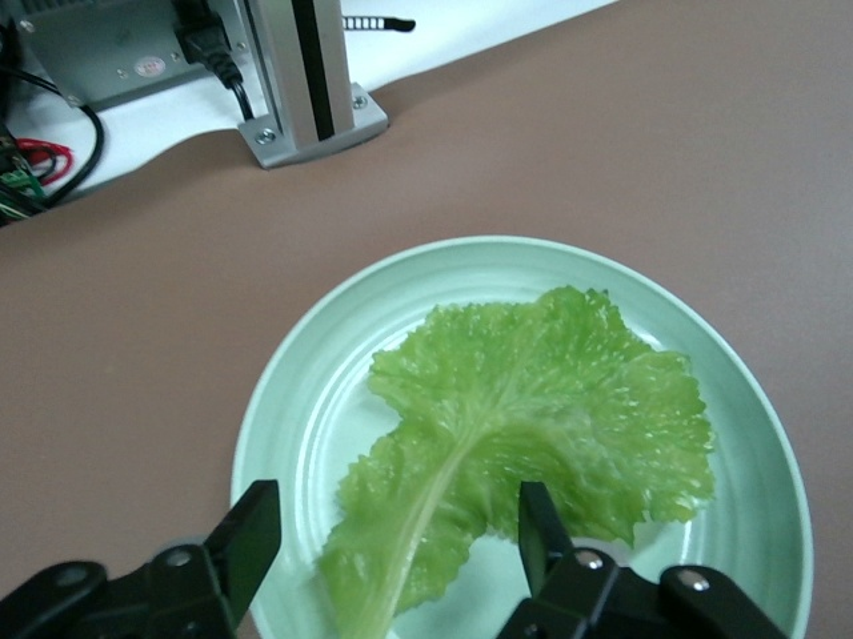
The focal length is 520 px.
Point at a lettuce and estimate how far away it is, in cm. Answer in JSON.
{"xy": [533, 427], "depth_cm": 18.2}
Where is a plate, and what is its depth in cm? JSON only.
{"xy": [300, 401], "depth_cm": 20.3}
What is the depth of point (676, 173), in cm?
29.6
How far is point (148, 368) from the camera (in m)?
0.227
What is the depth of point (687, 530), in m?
0.190
